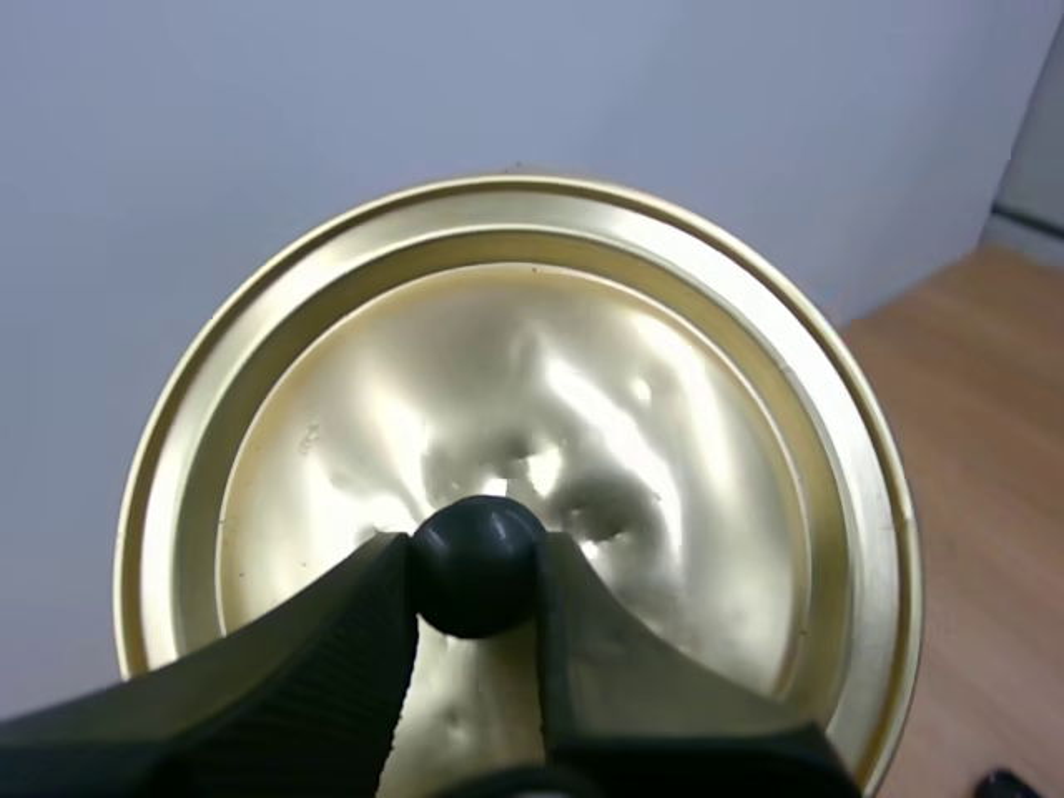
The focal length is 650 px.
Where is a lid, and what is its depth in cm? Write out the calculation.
Location: (567, 348)
Endpoints: (163, 397), (912, 515)
Span in pixels = sqrt((912 - 163)**2 + (515 - 397)**2) = 758 px
True span ~ 16.8 cm
Depth = focal length * true span / span in pixels = 650 * 16.8 / 758 = 14.4 cm
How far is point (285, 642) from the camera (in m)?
0.078
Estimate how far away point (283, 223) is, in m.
0.295
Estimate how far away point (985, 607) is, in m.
0.417
